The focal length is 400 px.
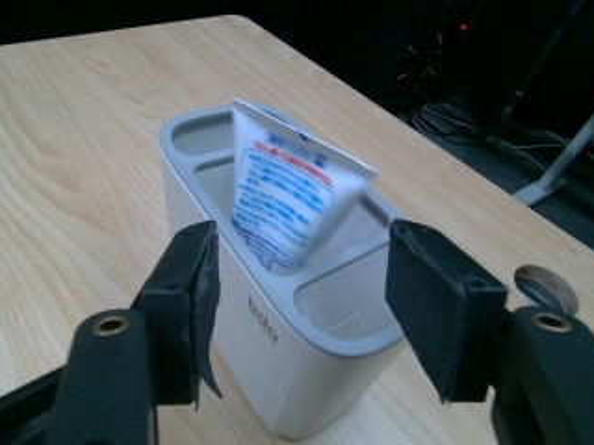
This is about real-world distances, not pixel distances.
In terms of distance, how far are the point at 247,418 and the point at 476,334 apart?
180mm

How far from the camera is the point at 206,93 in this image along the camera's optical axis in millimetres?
438

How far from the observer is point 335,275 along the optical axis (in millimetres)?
185

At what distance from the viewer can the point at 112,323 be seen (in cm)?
6.4

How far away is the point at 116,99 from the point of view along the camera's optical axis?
401 millimetres

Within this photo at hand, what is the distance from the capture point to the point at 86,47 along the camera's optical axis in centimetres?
46.2

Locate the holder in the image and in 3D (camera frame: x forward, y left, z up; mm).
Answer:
[249,314], at (166, 20, -38)

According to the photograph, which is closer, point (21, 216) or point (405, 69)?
point (21, 216)

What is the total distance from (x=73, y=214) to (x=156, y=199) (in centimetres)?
6.2

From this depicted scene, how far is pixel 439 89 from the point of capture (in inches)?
72.36

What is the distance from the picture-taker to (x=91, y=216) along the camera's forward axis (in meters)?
0.294

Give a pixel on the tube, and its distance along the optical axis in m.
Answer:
(292, 199), 0.150 m

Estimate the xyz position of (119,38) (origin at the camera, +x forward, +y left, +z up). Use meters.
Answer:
(0.492, 0.224, 0.233)

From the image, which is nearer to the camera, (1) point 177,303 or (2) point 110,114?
(1) point 177,303

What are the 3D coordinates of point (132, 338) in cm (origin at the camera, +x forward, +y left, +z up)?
(6.0, 2.5, -1.8)

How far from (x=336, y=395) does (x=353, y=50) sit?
145.1 cm

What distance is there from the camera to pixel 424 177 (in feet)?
1.325

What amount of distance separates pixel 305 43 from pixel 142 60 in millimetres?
1053

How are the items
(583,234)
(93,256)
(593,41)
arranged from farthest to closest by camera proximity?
(593,41)
(583,234)
(93,256)
